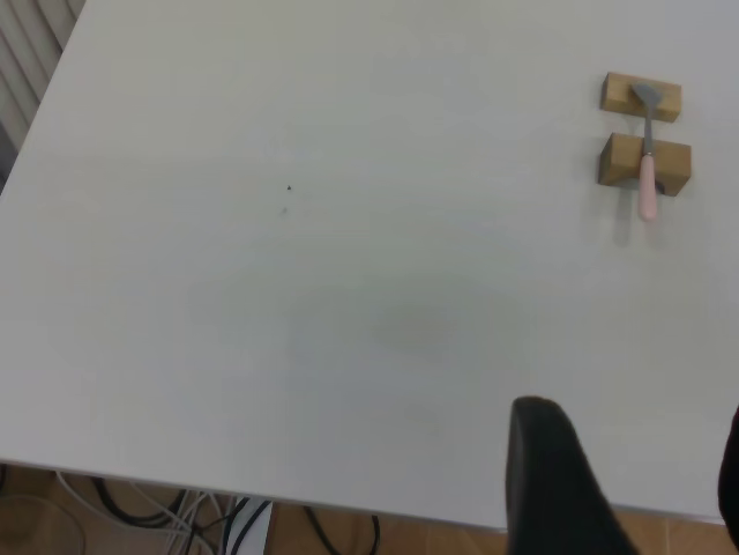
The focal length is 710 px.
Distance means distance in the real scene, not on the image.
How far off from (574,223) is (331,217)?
18.6 centimetres

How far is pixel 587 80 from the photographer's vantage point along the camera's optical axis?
1.993 ft

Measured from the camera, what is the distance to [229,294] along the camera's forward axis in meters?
0.51

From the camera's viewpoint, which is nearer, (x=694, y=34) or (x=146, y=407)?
(x=146, y=407)

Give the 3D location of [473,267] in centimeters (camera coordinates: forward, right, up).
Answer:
(52.5, 7.2, 1.4)

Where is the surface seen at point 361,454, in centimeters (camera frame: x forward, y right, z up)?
(46.3, -1.0, -11.1)

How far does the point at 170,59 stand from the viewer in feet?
1.98

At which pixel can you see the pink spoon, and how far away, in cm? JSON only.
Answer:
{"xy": [647, 174], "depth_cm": 52.1}

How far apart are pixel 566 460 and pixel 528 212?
46.3 centimetres

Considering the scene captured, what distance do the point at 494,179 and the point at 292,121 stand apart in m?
0.17

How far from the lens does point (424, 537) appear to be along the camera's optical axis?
1.24 m

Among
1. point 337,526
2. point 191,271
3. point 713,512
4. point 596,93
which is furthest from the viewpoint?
point 337,526

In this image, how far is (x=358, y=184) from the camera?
1.820 ft

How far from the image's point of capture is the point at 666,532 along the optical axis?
1.27 m

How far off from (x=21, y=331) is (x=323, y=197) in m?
0.23

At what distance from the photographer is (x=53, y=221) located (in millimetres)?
533

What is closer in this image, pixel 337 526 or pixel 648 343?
pixel 648 343

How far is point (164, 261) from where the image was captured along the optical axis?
520 mm
